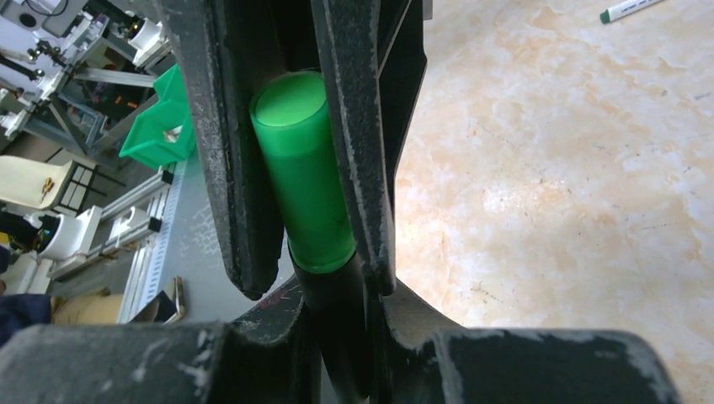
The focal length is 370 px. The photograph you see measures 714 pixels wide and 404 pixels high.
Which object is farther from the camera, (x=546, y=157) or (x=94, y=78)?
(x=94, y=78)

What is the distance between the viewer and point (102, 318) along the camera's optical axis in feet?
2.545

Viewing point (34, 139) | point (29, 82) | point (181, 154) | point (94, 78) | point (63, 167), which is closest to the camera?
point (181, 154)

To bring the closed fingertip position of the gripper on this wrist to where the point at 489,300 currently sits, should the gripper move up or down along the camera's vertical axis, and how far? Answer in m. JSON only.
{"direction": "down", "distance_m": 0.068}

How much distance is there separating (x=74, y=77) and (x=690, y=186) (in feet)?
11.652

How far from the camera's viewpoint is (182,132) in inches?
30.99

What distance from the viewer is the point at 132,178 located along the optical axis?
3216mm

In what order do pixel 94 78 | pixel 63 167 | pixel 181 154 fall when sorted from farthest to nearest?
pixel 63 167
pixel 94 78
pixel 181 154

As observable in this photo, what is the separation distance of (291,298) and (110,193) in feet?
13.046

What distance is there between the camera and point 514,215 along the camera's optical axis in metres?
0.354

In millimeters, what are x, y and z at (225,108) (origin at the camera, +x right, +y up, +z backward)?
(-21, 15, -57)

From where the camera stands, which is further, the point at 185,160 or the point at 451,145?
the point at 185,160

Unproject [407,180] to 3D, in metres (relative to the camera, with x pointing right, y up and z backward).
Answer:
(0.062, 0.029, -0.447)

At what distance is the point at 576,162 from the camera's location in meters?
0.340

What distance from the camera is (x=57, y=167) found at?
3.150 metres

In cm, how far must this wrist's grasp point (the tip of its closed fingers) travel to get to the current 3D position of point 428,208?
27.9

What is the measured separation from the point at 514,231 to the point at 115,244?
815mm

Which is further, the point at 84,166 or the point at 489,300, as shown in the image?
the point at 84,166

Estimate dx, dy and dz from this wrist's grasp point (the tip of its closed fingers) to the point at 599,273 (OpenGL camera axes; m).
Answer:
(0.202, -0.036, -0.144)

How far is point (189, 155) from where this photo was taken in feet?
2.670

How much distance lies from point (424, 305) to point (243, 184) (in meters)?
0.052

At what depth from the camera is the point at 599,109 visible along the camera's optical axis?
348mm

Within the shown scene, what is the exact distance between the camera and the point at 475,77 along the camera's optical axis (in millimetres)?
453

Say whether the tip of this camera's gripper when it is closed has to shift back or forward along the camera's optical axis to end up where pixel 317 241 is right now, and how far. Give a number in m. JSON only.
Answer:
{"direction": "back", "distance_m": 0.078}

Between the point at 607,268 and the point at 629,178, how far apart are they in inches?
3.27

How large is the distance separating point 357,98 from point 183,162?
0.870m

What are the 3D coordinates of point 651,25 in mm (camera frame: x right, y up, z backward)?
(288, 175, -352)
